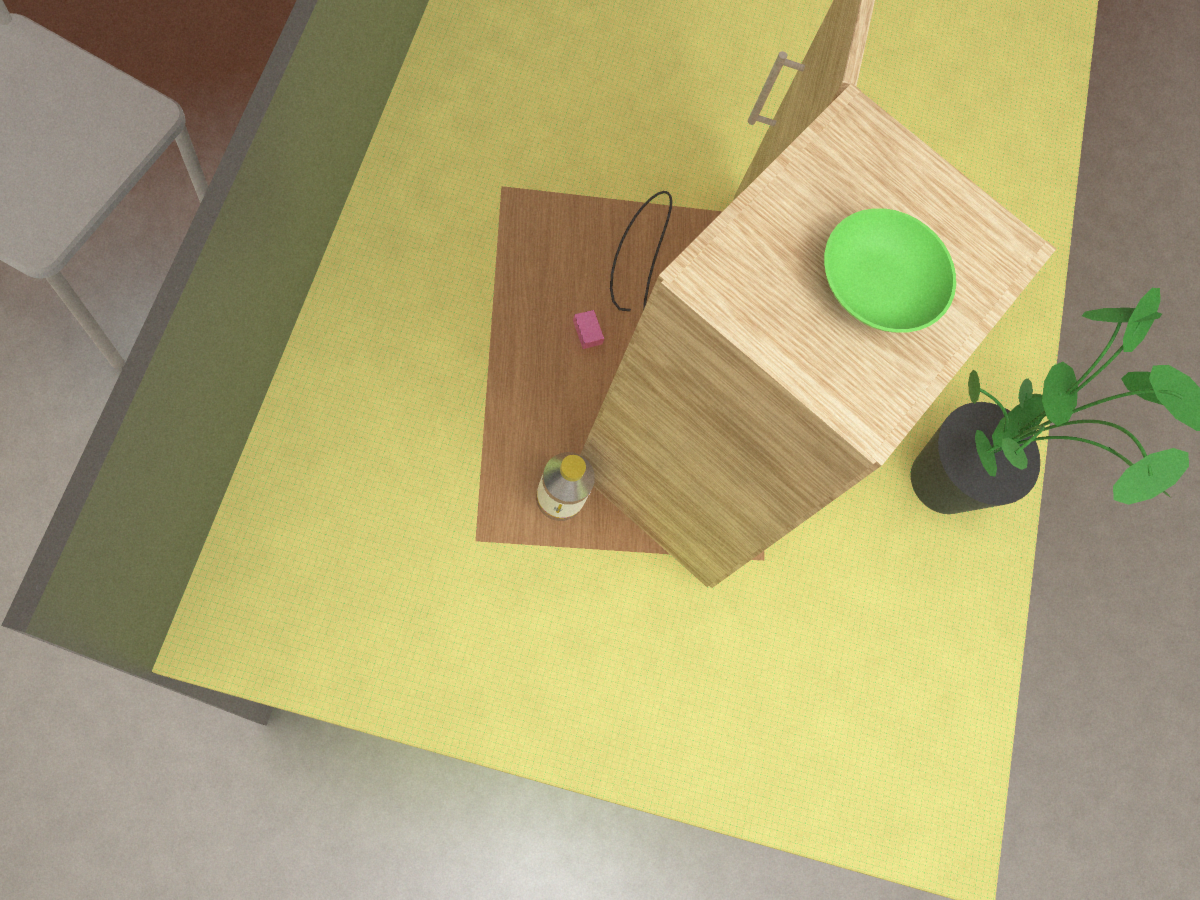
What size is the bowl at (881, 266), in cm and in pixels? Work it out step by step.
True size ≈ 11.8 cm
Edge pixels: (828, 240), (951, 301)
Size in pixels = √((951 − 828)² + (301 − 240)²) = 137 px
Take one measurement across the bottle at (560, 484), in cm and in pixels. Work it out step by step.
True size ≈ 6.2 cm
Edge pixels: (542, 475), (586, 497)
Size in pixels = √((586 − 542)² + (497 − 475)²) = 49 px
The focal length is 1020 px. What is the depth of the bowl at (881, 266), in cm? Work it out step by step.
Depth = focal length × true size ÷ size in pixels = 1020 × 11.8 ÷ 137 = 87.9 cm
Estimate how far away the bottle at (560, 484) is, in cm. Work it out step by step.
Depth = focal length × true size ÷ size in pixels = 1020 × 6.2 ÷ 49 = 129.1 cm
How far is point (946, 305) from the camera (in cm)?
86.6
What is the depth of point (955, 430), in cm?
133.8
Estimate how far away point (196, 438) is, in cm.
112.3
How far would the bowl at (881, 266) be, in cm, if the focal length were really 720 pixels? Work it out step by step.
Depth = focal length × true size ÷ size in pixels = 720 × 11.8 ÷ 137 = 62.0 cm
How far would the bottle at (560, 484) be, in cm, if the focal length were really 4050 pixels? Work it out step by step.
Depth = focal length × true size ÷ size in pixels = 4050 × 6.2 ÷ 49 = 512.4 cm
